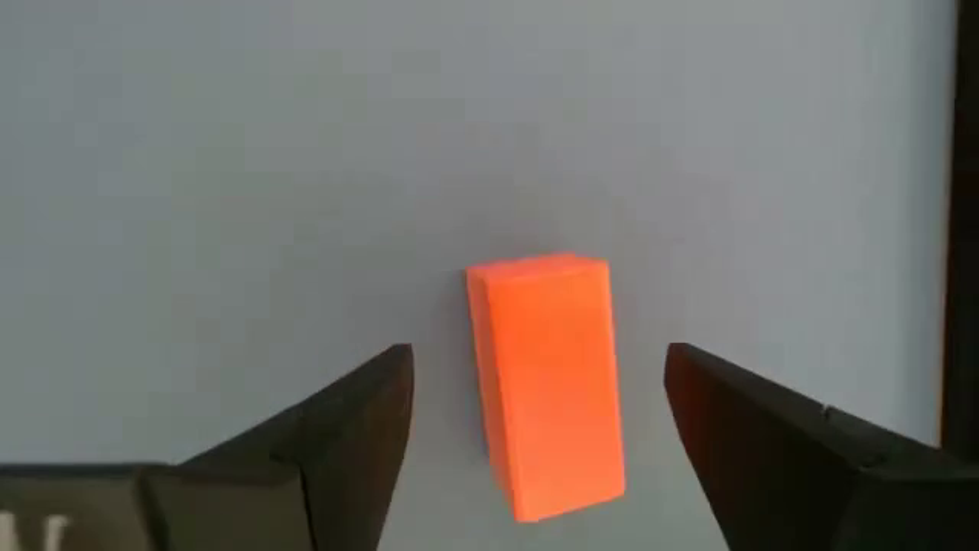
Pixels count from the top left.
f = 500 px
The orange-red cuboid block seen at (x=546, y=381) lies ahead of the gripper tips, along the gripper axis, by 0.5 cm.
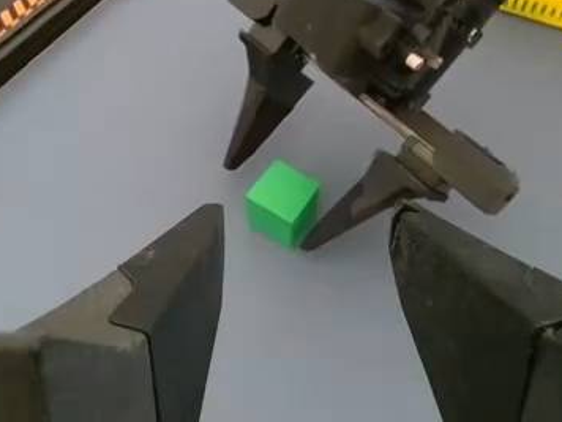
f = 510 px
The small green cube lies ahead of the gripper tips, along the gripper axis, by 14.8 cm.
